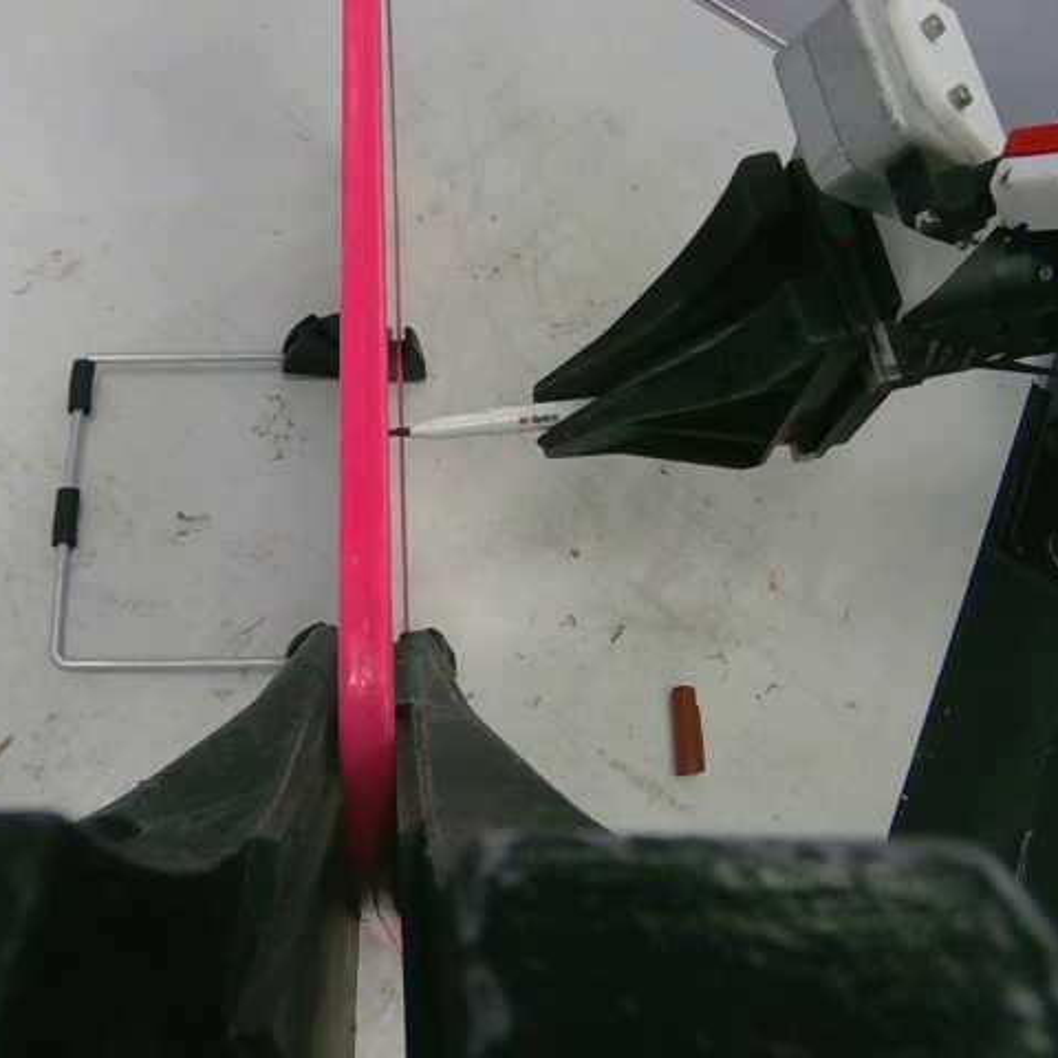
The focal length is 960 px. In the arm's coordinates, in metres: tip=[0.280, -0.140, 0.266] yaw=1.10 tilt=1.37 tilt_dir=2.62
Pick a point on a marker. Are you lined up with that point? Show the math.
Marker: pixel (527, 417)
Where the gripper would land, going straight down: (251, 880)
Offset right in the picture: about 0.077 m
Offset up in the picture: about 0.146 m
Picture right, in the arm's axes = (cos(yaw), sin(yaw)) = (cos(1.10), sin(1.10)) = (0.454, 0.891)
Picture up, in the arm's axes = (-sin(yaw), cos(yaw)) = (-0.891, 0.454)
Move = offset right * picture right + offset up * picture up = 0.077 * (0.454, 0.891) + 0.146 * (-0.891, 0.454) = (-0.095, 0.135) m
Goal = tip + move = (0.280, -0.140) + (-0.095, 0.135) = (0.185, -0.005) m
Length of the move = sqrt((-0.095)^2 + 0.135^2) = 0.165 m
Lined up (within 0.02 m)? 0.165 >= 0.02, so no
